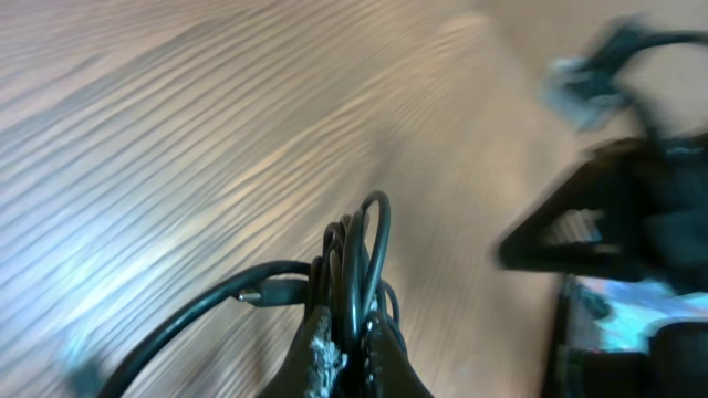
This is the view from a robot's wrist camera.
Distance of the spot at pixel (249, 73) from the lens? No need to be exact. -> Roughly 306 mm from the viewpoint.
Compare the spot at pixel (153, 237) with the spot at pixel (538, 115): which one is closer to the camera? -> the spot at pixel (153, 237)
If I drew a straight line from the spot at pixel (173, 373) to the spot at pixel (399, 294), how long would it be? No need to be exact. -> About 186 mm.
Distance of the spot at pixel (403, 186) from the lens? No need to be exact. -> Approximately 373 mm.
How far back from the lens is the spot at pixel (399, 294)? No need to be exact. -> Close to 318 mm.
